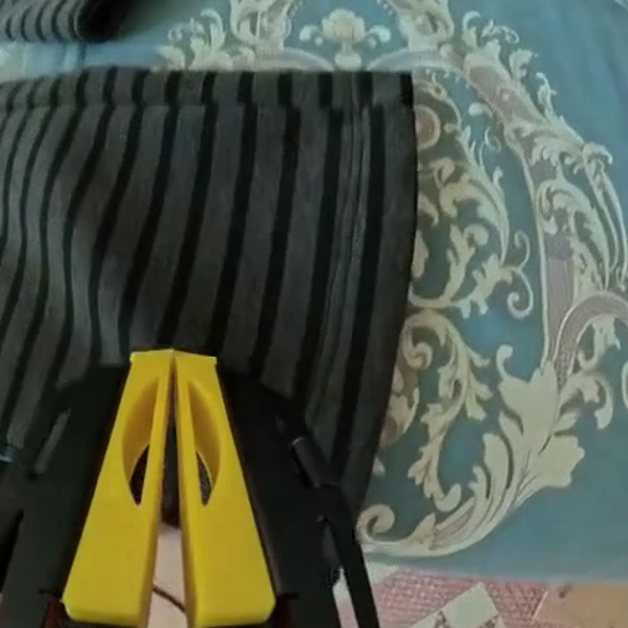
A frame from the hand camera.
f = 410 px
viewer distance to the point at [388, 280]	22 cm
line length the point at [163, 151] to the point at [166, 234]	6 cm
the point at [414, 301] to the point at [477, 361] straight line	5 cm
direct distance the point at [256, 314]–the point at [2, 302]	18 cm
viewer distance to the point at [166, 234]	23 cm
range to the point at [477, 361]	23 cm
sensor-to-point at [414, 301] distance	24 cm
